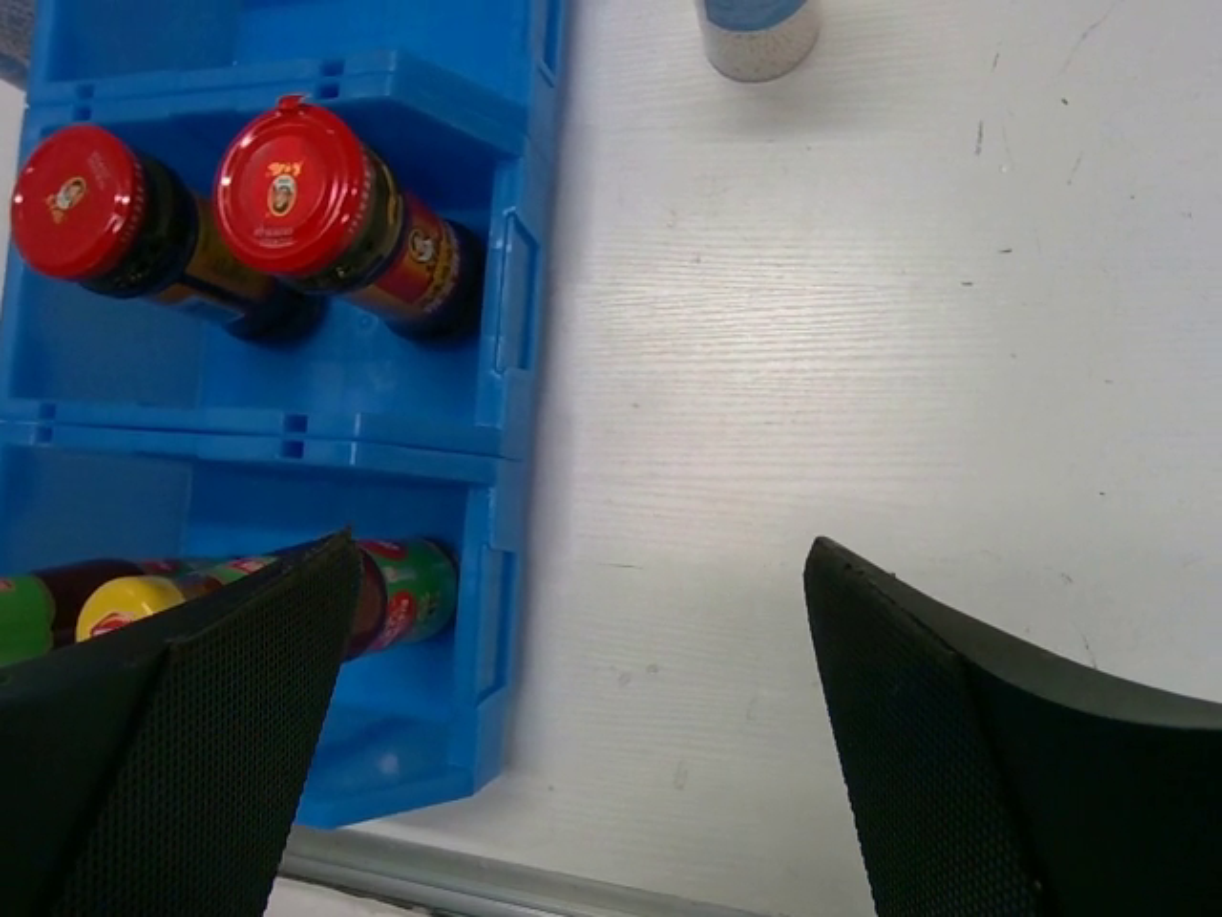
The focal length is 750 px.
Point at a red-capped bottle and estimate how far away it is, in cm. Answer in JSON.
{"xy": [312, 209], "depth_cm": 27.6}
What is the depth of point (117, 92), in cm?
34.2
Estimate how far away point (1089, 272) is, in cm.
33.1
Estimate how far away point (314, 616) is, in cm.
12.9
